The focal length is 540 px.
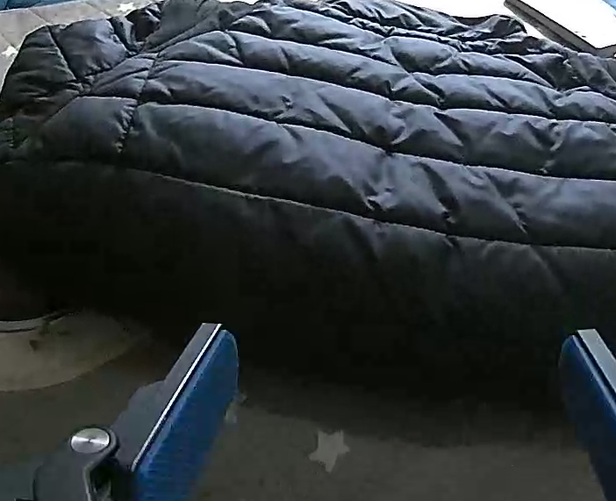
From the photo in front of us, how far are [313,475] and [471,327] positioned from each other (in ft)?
0.306

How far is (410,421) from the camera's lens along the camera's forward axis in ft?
0.760

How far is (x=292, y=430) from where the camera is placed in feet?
0.763

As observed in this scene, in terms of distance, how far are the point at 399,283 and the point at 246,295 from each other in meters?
0.062

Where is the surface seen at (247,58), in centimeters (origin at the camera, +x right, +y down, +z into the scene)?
(-3.4, -10.0, 27.0)

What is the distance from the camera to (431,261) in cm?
20.1

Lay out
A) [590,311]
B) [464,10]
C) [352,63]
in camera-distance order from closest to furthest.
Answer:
[590,311], [352,63], [464,10]

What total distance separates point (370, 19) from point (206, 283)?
0.702 feet

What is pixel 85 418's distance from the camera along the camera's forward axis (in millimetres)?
235

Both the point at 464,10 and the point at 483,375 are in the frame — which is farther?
the point at 464,10

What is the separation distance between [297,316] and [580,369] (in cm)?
13.3

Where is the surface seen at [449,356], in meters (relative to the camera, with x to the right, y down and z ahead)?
(0.055, 0.043, 0.206)

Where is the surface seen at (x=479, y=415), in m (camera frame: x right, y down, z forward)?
(0.076, 0.078, 0.231)

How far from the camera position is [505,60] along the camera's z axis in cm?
28.7

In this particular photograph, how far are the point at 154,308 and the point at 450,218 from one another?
0.133m

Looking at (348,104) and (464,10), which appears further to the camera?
(464,10)

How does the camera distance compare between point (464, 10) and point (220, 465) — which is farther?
point (464, 10)

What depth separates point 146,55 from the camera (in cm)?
28.1

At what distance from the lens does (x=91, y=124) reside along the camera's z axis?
0.234 m

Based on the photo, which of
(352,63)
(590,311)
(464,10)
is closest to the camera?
(590,311)

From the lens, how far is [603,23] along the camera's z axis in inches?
18.13

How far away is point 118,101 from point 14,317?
0.138m

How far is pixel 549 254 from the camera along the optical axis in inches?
7.72
